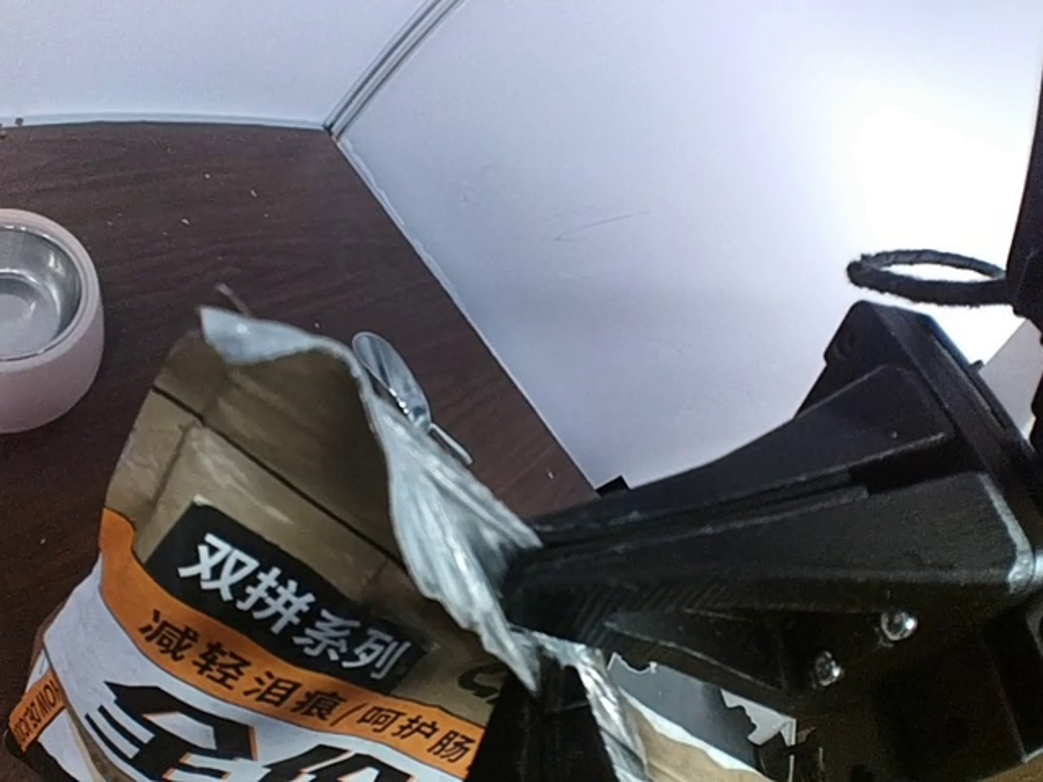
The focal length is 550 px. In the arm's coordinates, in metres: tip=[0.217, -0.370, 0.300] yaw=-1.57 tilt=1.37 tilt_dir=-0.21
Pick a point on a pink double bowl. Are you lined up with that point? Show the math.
Pink double bowl: pixel (59, 321)
Spot straight below the gripper: (541, 691)
Error right in the image ≈ -0.211 m
Error up in the image ≈ 0.207 m
Image right, in the arm's axes = (cos(yaw), sin(yaw)) = (cos(-1.57), sin(-1.57)) = (0.001, -1.000)
Image up, in the arm's axes = (-sin(yaw), cos(yaw)) = (1.000, 0.001)
Move = error right * image right + error up * image up = -0.211 * (0.001, -1.000) + 0.207 * (1.000, 0.001) = (0.207, 0.211) m
Goal = tip + move = (0.217, -0.370) + (0.207, 0.211) = (0.424, -0.159) m
Length of the move = sqrt(0.207^2 + 0.211^2) = 0.296 m
Lined up (within 0.02 m)? 0.296 >= 0.02, so no
